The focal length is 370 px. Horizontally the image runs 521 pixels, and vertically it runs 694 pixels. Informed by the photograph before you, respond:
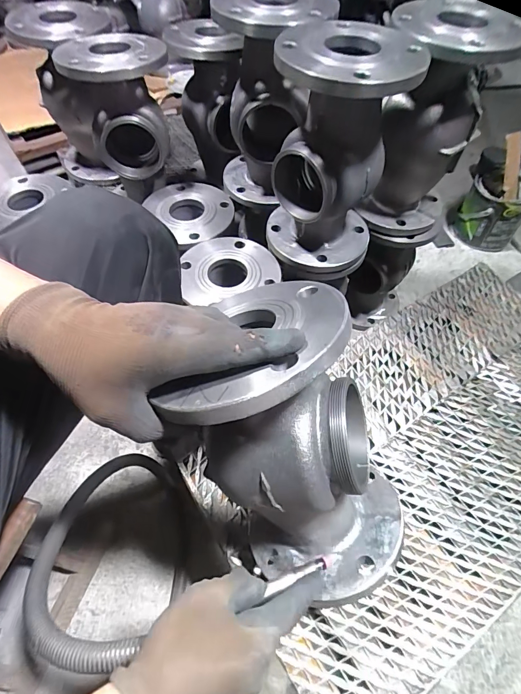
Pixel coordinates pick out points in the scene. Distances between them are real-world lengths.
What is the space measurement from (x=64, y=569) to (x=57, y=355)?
51.3 cm

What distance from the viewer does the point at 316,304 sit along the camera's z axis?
0.30 m

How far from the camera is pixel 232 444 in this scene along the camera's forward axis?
31.2 centimetres

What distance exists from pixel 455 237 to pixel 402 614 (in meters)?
1.03

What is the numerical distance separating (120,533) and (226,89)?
2.688 ft

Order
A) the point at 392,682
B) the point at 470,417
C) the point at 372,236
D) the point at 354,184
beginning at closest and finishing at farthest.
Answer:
the point at 392,682 < the point at 354,184 < the point at 470,417 < the point at 372,236

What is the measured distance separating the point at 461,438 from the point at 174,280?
475 millimetres

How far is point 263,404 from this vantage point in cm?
22.8

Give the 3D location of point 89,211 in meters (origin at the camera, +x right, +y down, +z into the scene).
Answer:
(-0.153, -0.121, 0.329)

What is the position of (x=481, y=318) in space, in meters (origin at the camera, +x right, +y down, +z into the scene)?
(0.408, -0.053, 0.678)

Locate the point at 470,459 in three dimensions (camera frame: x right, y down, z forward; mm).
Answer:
(309, 165, 539)

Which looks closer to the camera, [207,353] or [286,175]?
[207,353]

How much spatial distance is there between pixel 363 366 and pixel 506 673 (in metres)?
0.51

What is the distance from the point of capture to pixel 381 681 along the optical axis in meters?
0.40

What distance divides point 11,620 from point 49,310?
604mm

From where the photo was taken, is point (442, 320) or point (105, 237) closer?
point (105, 237)

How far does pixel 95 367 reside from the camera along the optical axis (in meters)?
0.24

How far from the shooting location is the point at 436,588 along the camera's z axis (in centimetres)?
45.0

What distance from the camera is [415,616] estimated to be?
43.2 cm

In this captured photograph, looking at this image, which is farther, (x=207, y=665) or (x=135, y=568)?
(x=135, y=568)

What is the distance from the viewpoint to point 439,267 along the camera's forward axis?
1.05m

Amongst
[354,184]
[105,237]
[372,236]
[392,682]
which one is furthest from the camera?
[372,236]

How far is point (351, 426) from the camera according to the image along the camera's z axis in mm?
363
